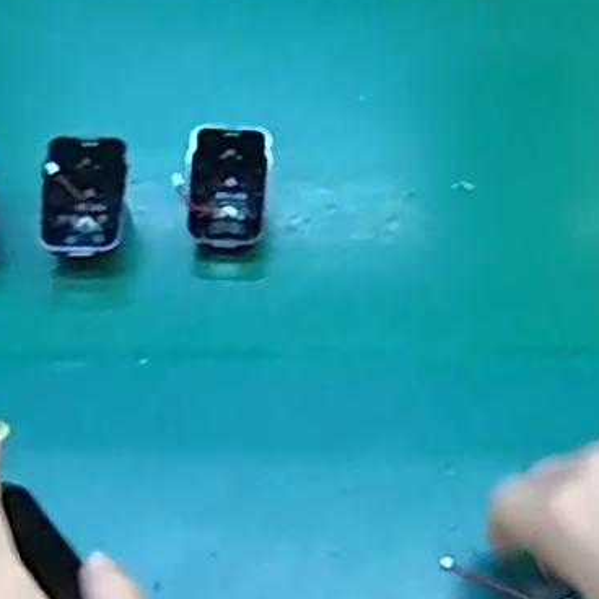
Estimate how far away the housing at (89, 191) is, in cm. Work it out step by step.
Endpoints: (84, 138), (84, 259)
Real size ≈ 6.5 cm
Size in the image = 259 - 138 = 121 px
Focal length ≈ 980 px
Depth = focal length * real size / size in the image = 980 * 6.5 / 121 = 52.6 cm
